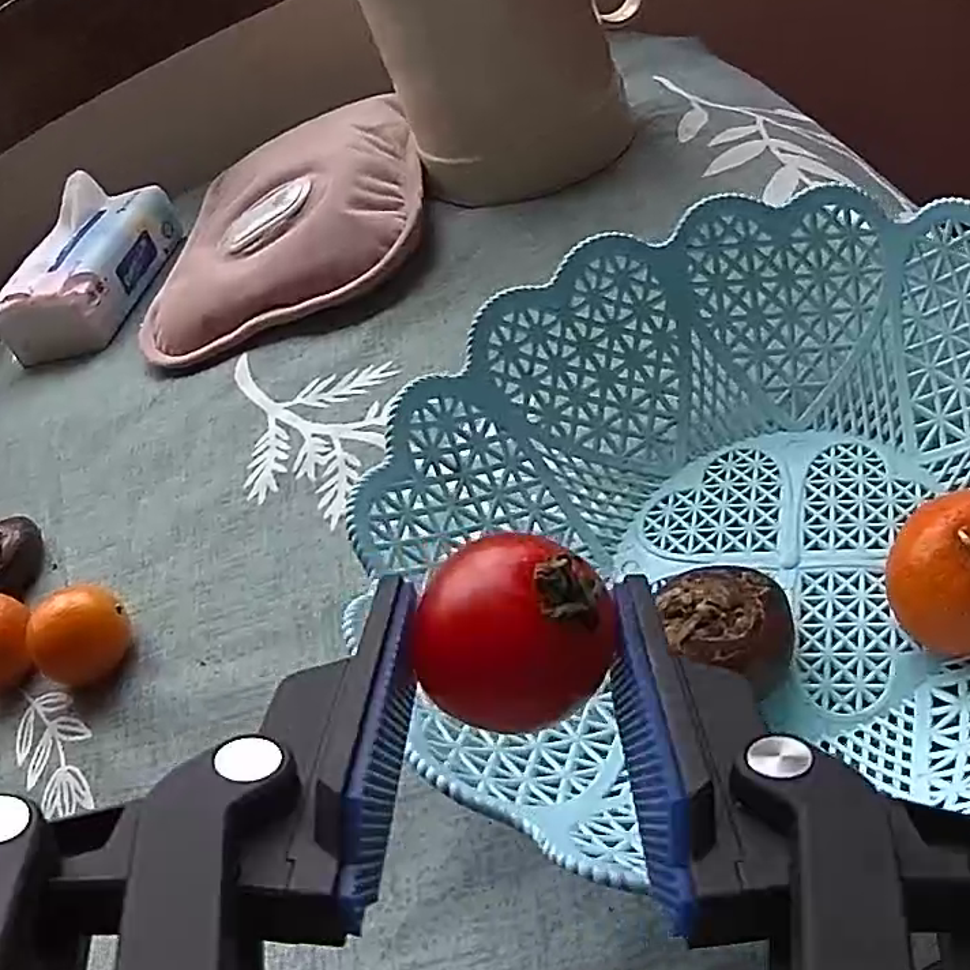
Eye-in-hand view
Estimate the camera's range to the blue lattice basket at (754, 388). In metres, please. Depth: 0.267 m.
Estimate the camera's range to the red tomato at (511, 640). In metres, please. Depth: 0.103 m.
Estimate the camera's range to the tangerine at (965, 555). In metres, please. Depth: 0.167 m.
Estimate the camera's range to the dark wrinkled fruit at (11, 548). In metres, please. Depth: 0.327 m.
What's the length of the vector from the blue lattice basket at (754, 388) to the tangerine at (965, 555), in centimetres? Somewhere around 10.9 cm.
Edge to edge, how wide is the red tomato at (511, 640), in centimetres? Maybe 2.6 cm.
